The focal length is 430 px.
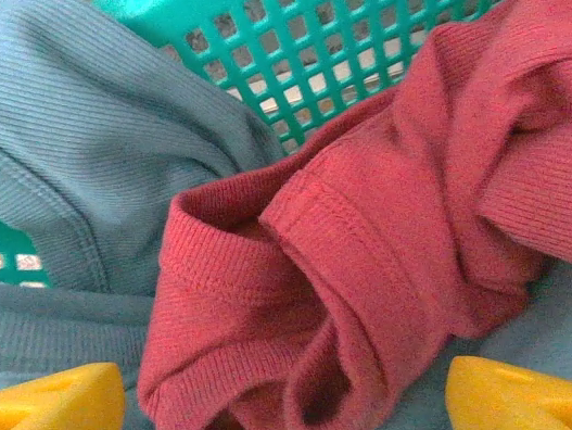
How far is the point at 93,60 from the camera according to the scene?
0.11 metres

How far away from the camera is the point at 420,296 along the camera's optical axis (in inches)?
4.48

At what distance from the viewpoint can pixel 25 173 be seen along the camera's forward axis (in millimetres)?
123

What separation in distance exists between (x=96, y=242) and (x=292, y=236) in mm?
77

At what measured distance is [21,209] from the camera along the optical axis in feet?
0.43

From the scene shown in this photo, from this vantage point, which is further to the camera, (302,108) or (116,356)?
(302,108)

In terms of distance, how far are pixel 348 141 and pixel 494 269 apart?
0.179 ft

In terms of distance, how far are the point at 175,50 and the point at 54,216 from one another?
0.07 meters

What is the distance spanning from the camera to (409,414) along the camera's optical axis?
127mm

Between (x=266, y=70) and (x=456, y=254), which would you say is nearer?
(x=456, y=254)

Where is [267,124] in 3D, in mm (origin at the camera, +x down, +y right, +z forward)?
(-35, -7, 163)

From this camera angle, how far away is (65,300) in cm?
13.0

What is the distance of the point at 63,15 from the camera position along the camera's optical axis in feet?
0.36

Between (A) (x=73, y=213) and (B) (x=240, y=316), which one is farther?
(A) (x=73, y=213)

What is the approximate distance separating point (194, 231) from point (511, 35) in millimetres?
97

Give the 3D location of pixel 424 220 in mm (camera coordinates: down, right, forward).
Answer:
(2, 36, 112)

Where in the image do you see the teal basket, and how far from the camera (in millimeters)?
[367,24], 153 millimeters

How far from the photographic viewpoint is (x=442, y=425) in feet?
0.40
